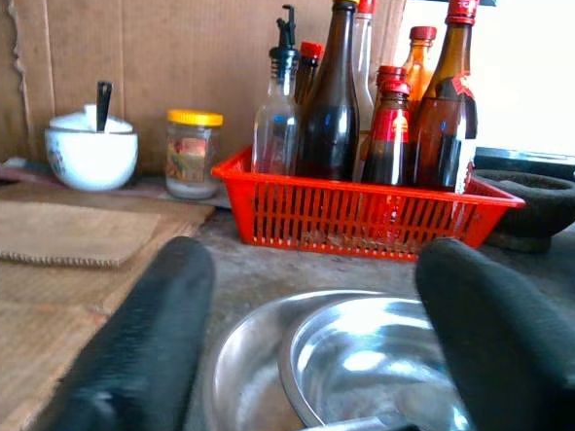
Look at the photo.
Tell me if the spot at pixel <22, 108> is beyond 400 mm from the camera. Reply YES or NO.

YES.

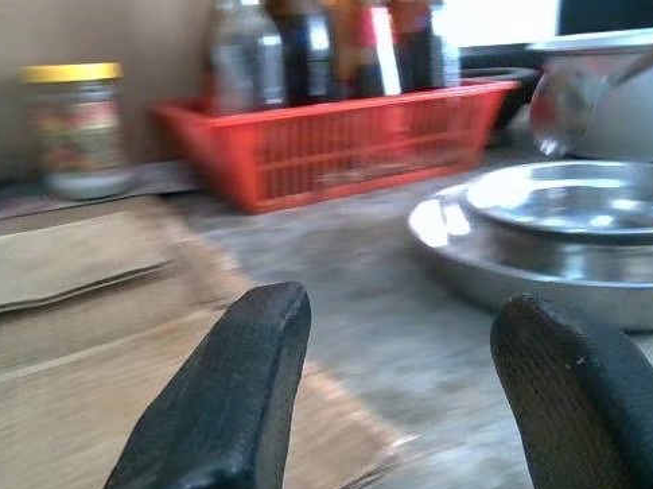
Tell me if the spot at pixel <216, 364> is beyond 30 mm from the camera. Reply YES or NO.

YES.

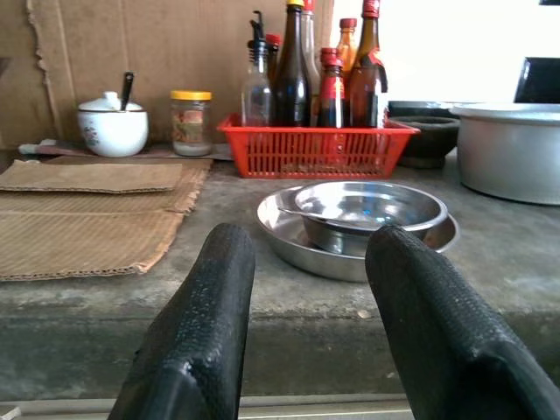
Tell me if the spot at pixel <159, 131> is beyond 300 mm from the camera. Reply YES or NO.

YES.

